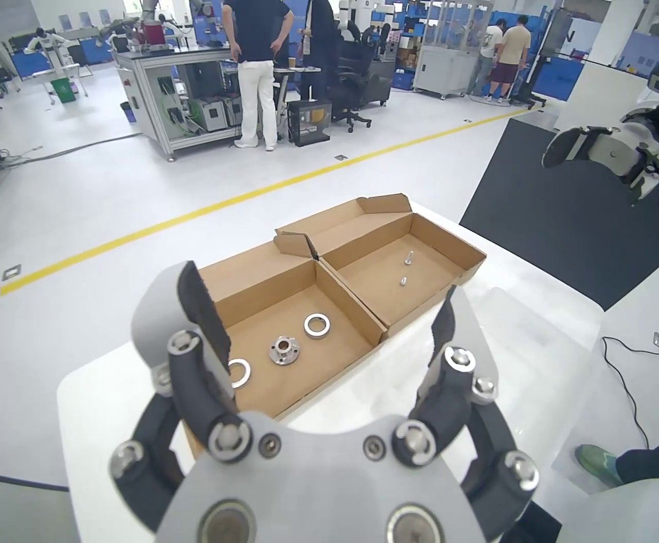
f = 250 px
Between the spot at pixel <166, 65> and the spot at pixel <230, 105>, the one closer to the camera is the spot at pixel <166, 65>.
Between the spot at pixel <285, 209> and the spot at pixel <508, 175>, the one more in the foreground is the spot at pixel <508, 175>.
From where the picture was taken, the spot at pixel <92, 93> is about 14.0 ft away.
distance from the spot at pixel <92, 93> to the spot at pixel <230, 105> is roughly 13.2 ft
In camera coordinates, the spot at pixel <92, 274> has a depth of 5.0 ft.
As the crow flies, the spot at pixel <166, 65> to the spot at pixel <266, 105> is 3.2 ft.
